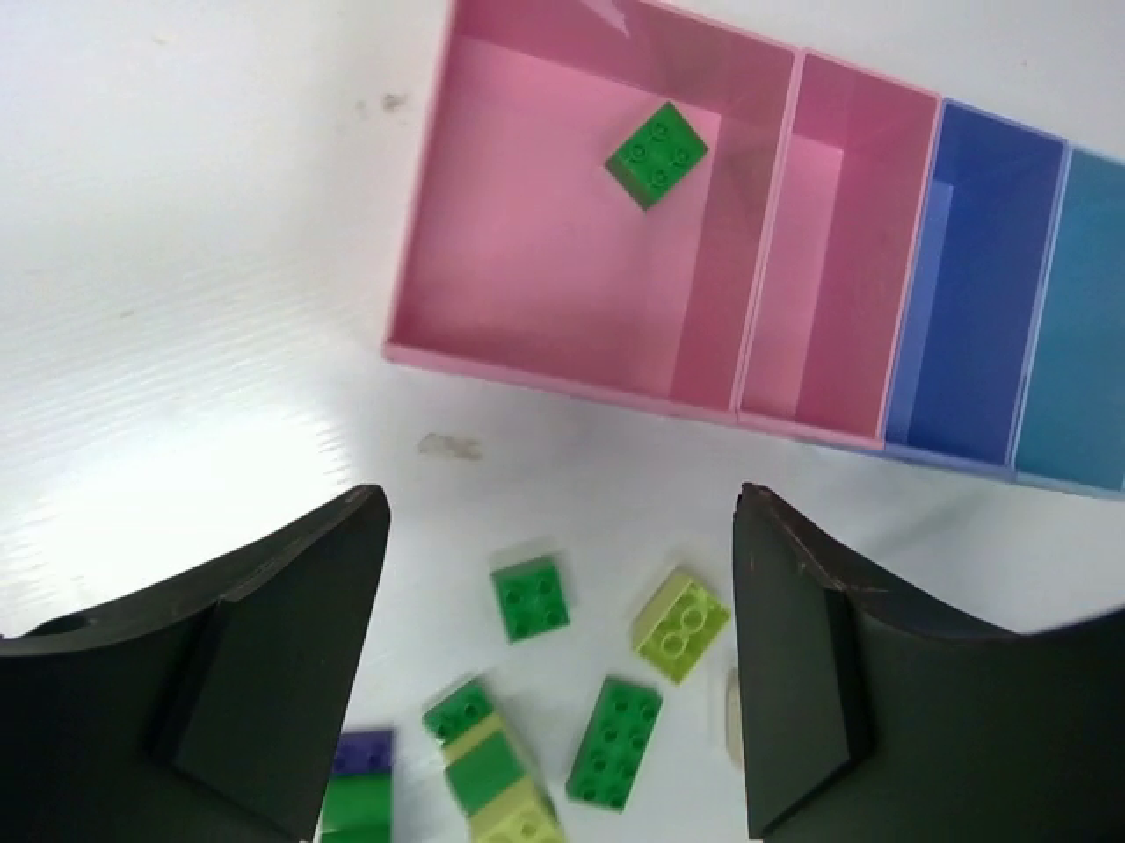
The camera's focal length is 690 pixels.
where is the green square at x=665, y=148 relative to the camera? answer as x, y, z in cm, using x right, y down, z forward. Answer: (5.0, -13.7, 33.6)
